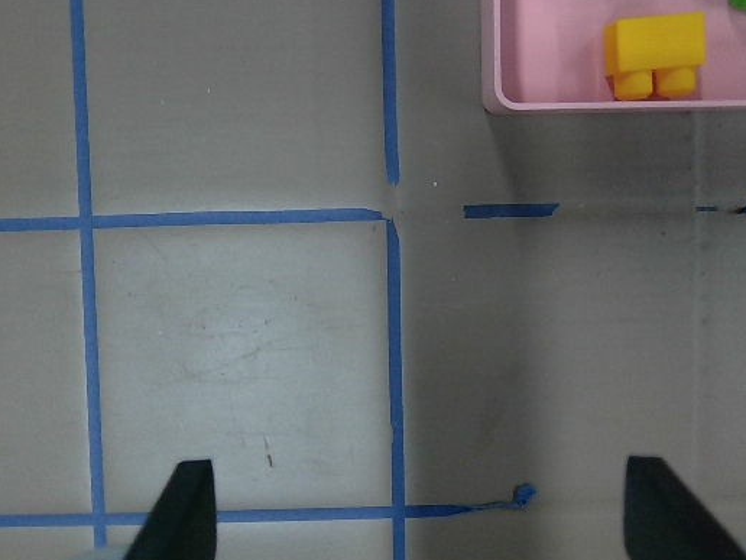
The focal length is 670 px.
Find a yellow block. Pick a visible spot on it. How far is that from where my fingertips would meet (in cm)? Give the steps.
Where the fingertips would meet: pixel (423, 466), depth: about 16.0 cm
Yellow block: pixel (654, 52), depth: about 47.9 cm
Ahead = object depth - fingertip depth = 47.9 - 16.0 = 31.9 cm
Right of the fingertips: about 19.0 cm
Down from the fingertips: about -18.1 cm
Total distance = sqrt(ahead^2 + right^2 + down^2) = sqrt(31.9^2 + 19.0^2 + (-18.1)^2) = 41.3 cm
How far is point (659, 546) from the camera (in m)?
0.127
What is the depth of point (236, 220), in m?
0.523
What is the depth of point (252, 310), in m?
0.527
